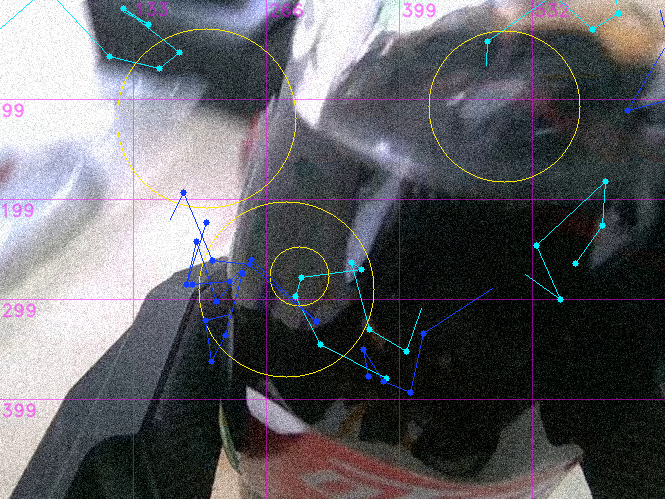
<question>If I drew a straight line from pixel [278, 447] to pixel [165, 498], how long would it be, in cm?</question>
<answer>1.4 cm</answer>
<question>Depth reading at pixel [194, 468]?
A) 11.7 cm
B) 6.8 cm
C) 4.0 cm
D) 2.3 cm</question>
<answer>B) 6.8 cm</answer>
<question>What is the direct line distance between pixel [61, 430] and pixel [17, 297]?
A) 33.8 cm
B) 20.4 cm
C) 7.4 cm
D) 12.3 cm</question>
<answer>A) 33.8 cm</answer>
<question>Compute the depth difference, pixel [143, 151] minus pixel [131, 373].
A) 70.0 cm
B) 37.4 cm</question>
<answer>B) 37.4 cm</answer>
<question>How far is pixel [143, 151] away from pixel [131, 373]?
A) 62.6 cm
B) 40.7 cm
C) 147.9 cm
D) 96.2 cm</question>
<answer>B) 40.7 cm</answer>
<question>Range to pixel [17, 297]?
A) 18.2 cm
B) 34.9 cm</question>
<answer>B) 34.9 cm</answer>
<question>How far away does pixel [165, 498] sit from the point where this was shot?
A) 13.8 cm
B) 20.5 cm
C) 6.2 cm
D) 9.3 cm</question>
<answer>C) 6.2 cm</answer>
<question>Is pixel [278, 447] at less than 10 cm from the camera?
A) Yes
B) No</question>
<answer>A) Yes</answer>
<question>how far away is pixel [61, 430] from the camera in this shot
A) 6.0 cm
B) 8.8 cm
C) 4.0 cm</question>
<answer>A) 6.0 cm</answer>
